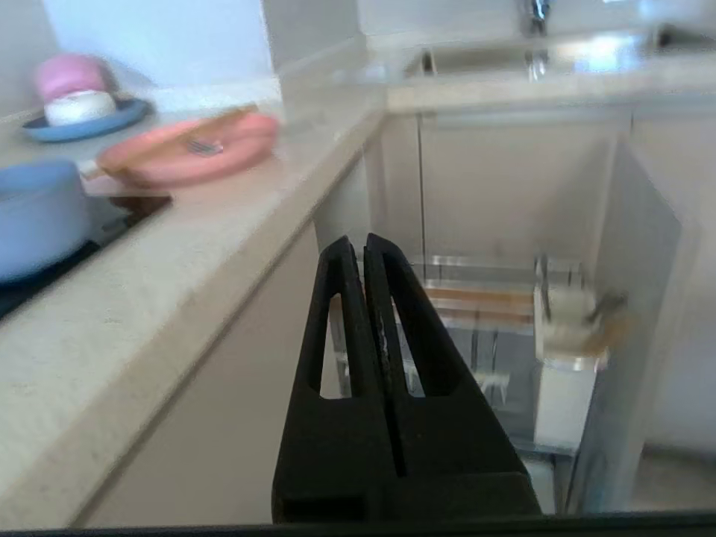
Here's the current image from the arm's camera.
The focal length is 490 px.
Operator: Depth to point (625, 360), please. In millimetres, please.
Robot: 608 mm.
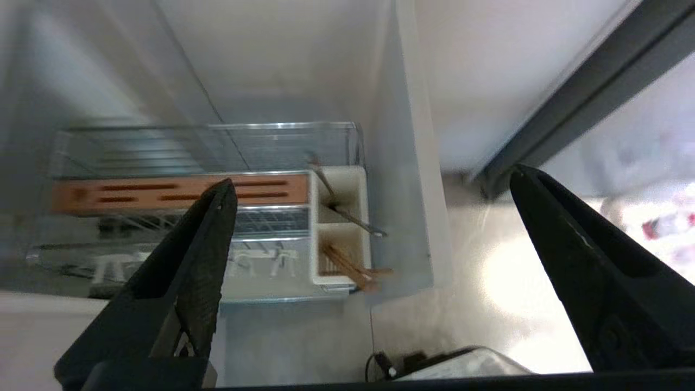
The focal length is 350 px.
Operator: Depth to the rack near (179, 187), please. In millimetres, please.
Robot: 515 mm.
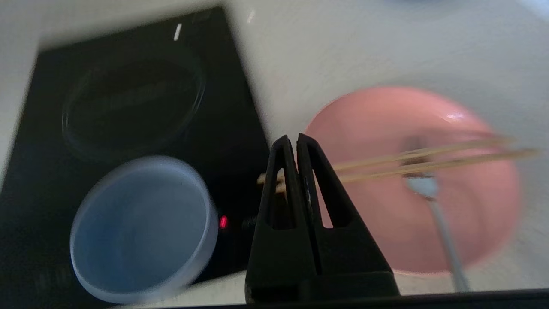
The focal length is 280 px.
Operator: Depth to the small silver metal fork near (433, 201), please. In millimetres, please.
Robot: 267 mm.
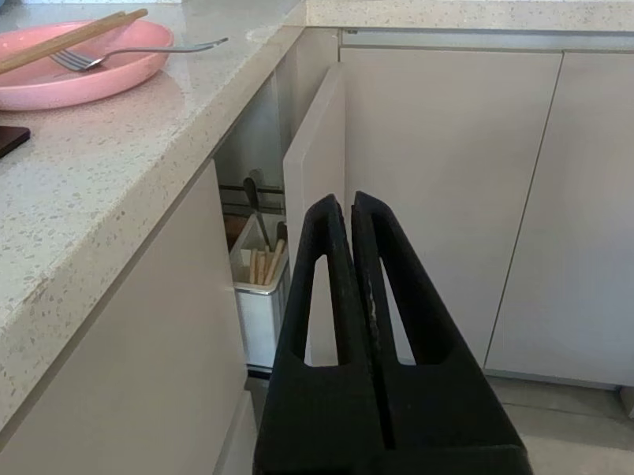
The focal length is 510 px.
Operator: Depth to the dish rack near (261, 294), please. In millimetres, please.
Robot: 637 mm.
